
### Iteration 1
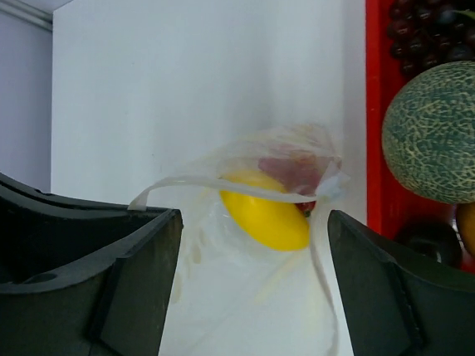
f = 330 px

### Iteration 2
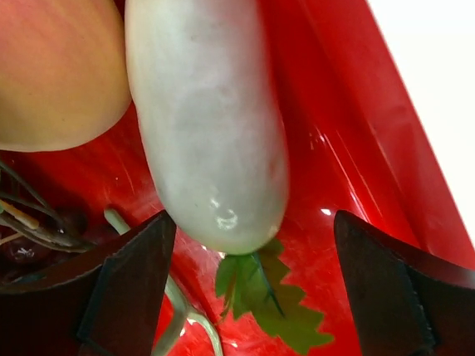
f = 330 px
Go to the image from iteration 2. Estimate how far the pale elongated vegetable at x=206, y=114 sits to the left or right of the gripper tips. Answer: Roughly 1.5 cm to the left for the pale elongated vegetable at x=206, y=114.
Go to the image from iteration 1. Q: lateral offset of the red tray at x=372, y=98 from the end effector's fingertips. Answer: Best guess: 11.2 cm to the right.
